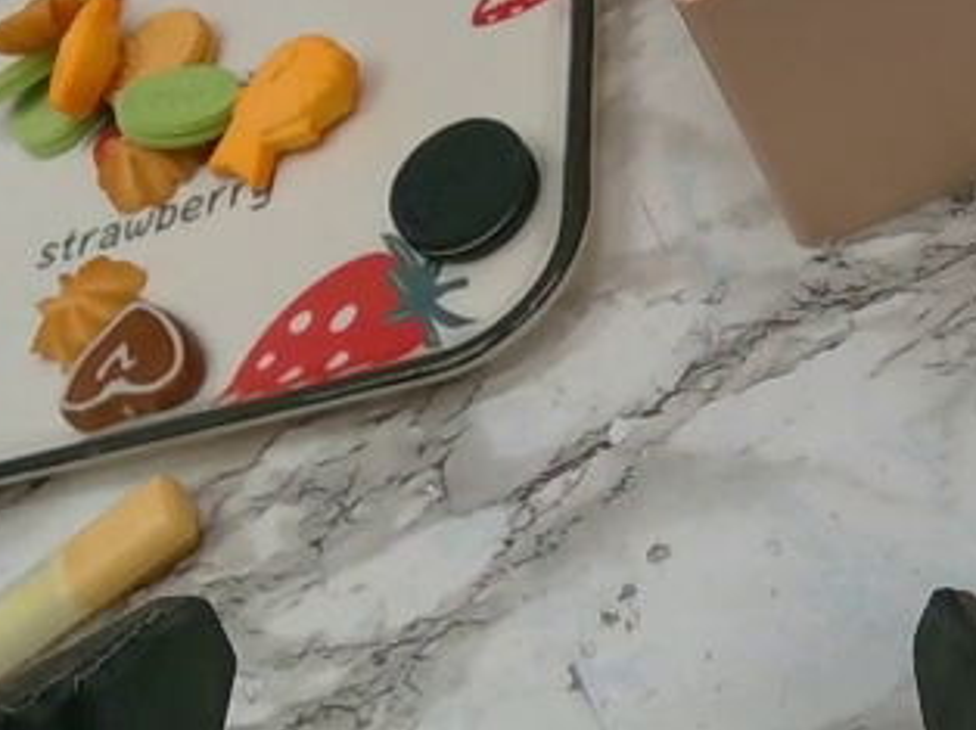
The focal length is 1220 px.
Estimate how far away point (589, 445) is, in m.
0.314
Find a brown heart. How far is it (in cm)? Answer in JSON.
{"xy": [138, 371], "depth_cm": 38.2}
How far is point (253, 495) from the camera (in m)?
0.357
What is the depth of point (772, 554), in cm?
28.0
